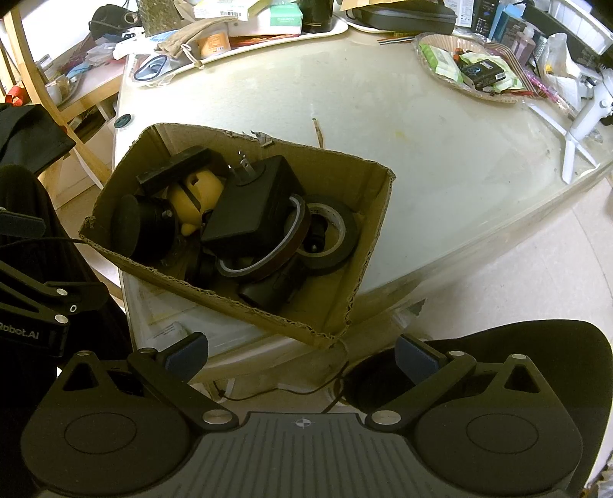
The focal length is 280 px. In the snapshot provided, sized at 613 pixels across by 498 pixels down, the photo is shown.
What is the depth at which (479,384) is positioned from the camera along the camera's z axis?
0.235 ft

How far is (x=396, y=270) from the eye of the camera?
26.0 cm

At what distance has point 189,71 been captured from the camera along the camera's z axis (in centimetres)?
38.4

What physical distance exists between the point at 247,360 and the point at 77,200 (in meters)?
1.04

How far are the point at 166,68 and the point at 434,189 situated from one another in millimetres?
431

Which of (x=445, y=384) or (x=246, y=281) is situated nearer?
(x=445, y=384)

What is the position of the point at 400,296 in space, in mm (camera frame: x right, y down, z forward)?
(100, 31, 281)

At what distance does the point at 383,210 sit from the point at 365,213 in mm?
68

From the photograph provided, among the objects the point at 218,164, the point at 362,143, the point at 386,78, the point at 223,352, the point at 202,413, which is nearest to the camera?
the point at 202,413

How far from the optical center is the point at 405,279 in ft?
0.86

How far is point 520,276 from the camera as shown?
0.77 m

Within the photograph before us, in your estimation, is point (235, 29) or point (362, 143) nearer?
point (362, 143)

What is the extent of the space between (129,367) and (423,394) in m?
0.09

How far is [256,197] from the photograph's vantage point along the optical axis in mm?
208

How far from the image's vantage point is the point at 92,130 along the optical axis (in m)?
0.66

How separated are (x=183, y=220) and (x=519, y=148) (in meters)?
0.47

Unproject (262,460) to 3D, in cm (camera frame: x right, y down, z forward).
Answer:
(-0.7, 3.6, 4.4)

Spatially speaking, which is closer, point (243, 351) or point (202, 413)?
point (202, 413)

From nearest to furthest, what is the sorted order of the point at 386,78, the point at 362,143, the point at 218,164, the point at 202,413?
1. the point at 202,413
2. the point at 218,164
3. the point at 362,143
4. the point at 386,78

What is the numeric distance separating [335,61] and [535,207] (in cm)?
38.2

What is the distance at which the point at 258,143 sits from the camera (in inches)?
8.88

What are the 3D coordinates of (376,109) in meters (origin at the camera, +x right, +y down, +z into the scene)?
(0.100, -0.212, 0.337)

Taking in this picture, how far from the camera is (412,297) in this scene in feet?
0.97
